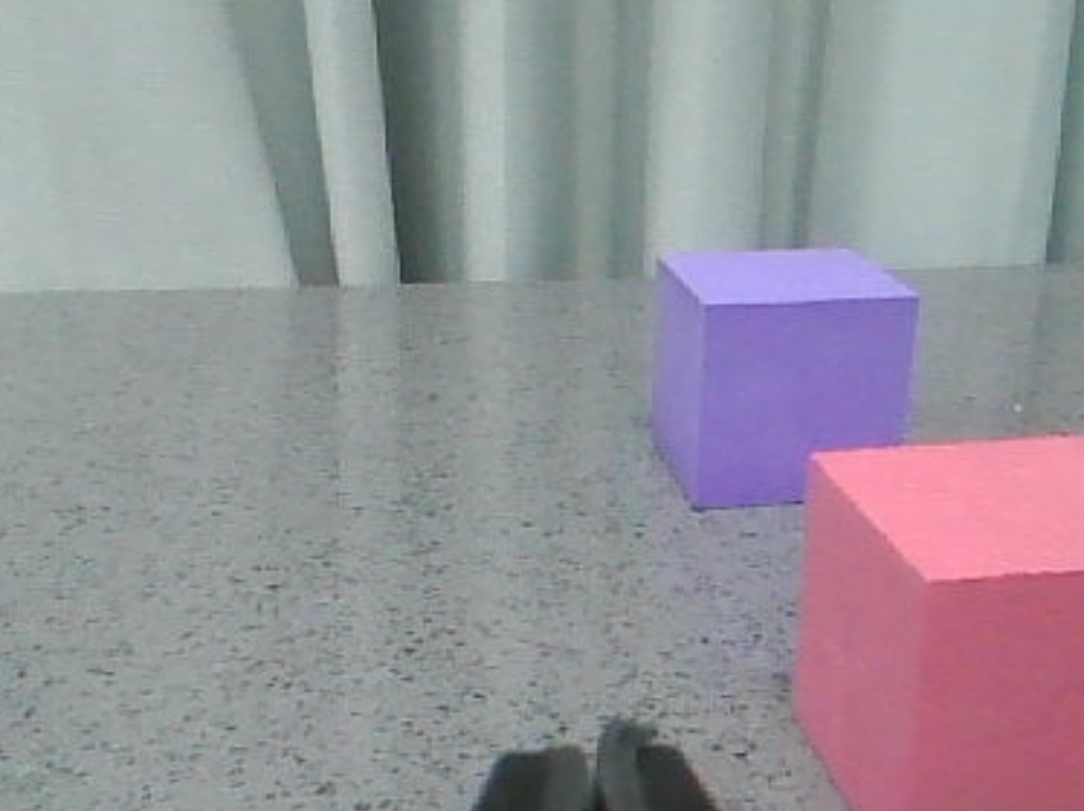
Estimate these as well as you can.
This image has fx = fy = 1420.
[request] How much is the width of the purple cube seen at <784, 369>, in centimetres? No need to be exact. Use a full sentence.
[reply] The span of the purple cube seen at <784, 369> from edge to edge is 8 cm.
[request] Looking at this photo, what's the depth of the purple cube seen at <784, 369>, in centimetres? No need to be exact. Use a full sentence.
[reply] From the lens, the purple cube seen at <784, 369> is about 39 cm away.
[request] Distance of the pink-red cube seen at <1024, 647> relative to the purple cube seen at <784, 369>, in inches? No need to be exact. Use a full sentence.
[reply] The straight-line distance between the purple cube seen at <784, 369> and the pink-red cube seen at <1024, 647> is 7 in.
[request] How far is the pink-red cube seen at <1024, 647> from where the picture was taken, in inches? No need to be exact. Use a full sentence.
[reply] From where the picture was taken, the pink-red cube seen at <1024, 647> is about 9 in away.
